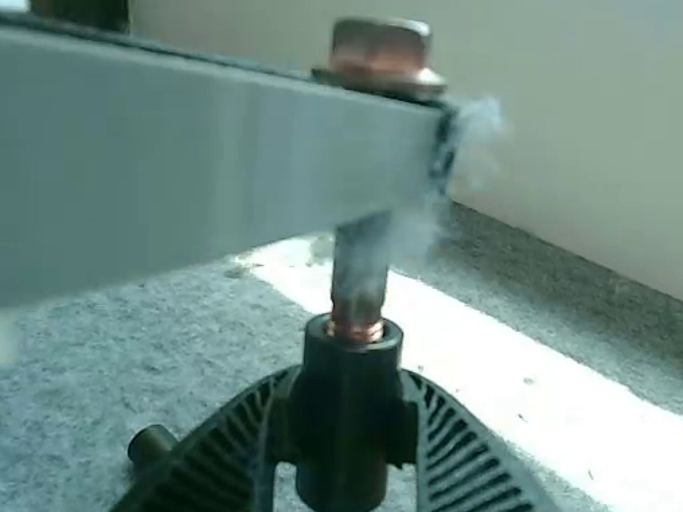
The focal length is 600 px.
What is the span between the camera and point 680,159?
1.336 ft

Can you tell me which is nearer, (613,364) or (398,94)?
(398,94)

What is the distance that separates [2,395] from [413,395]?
0.236 metres

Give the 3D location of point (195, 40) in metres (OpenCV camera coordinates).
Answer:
(-0.156, -0.232, 0.672)

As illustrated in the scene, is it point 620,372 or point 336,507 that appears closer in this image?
point 336,507

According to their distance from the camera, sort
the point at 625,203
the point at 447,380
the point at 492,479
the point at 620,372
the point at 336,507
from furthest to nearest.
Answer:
the point at 625,203, the point at 620,372, the point at 447,380, the point at 336,507, the point at 492,479

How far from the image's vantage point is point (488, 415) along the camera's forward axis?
30.5 cm

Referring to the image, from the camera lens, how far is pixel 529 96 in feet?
1.508

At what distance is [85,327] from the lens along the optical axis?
32.4cm

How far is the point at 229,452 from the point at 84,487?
181mm

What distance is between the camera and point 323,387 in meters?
0.111

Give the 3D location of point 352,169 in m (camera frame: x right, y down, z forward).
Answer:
(0.002, -0.012, 0.082)

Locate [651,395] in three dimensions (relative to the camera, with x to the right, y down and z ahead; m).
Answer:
(0.177, 0.080, 0.335)

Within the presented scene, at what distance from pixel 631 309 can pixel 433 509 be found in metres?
0.378

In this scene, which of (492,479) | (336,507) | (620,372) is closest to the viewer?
(492,479)

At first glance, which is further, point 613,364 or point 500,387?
point 613,364

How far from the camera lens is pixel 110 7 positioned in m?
0.712

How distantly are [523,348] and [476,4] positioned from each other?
26.9cm

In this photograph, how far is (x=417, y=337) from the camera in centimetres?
35.3

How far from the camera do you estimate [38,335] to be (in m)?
0.315

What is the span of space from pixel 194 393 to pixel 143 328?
5.7 cm

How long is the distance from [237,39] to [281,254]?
0.317 m

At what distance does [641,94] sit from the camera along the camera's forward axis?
1.345 ft
